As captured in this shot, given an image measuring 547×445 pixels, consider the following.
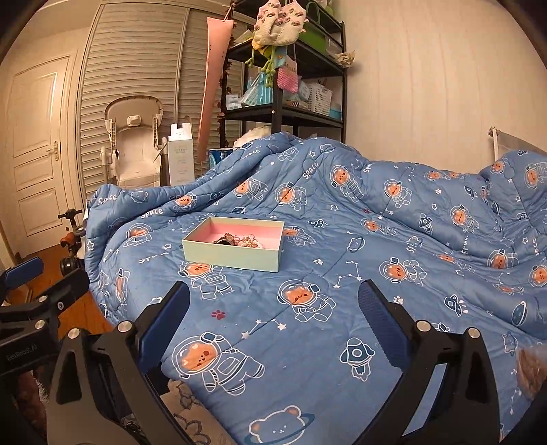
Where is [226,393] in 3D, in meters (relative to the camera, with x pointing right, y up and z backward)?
(-0.051, -0.189, -0.169)

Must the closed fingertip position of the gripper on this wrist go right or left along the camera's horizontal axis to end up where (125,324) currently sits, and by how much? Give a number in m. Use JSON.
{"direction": "left", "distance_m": 0.061}

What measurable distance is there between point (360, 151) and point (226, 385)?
163.4cm

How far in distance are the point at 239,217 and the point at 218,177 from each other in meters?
0.158

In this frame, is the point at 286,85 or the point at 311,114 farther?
the point at 311,114

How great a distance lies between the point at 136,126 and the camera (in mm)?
1214

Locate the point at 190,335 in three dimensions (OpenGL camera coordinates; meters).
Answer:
(-0.112, -0.156, -0.240)

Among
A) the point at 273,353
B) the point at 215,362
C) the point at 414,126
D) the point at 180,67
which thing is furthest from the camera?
the point at 180,67

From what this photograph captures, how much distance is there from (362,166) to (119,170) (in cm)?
153.7

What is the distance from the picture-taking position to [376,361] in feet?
0.662

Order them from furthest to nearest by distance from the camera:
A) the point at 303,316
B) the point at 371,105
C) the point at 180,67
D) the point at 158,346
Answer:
1. the point at 180,67
2. the point at 371,105
3. the point at 303,316
4. the point at 158,346

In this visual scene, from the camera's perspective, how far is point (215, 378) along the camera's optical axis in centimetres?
18.5

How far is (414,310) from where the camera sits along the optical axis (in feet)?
0.929

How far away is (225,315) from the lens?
0.283 meters

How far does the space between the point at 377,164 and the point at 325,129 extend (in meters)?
1.042

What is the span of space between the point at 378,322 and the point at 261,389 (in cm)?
18.1

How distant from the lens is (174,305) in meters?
0.088

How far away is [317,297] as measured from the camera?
341mm

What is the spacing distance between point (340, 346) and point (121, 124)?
1738mm

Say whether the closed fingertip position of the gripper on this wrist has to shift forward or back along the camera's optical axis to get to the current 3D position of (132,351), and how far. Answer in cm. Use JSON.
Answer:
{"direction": "back", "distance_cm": 7.8}

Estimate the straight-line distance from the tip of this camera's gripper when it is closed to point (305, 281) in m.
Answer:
0.273

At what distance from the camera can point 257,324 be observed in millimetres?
274

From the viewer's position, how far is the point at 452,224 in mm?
485

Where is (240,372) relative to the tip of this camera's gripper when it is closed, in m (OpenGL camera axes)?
(-0.039, -0.139, -0.067)

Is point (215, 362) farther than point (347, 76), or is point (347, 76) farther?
point (347, 76)

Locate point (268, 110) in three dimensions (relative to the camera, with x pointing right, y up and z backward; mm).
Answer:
(-23, 557, -962)
